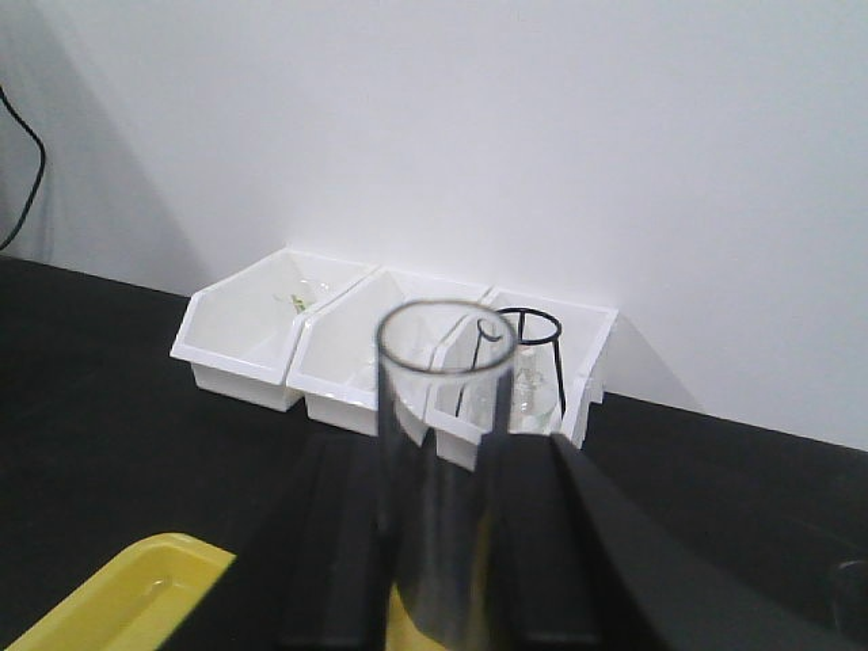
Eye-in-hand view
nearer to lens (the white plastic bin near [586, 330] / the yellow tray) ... the yellow tray
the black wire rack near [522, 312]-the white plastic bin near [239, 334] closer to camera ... the black wire rack
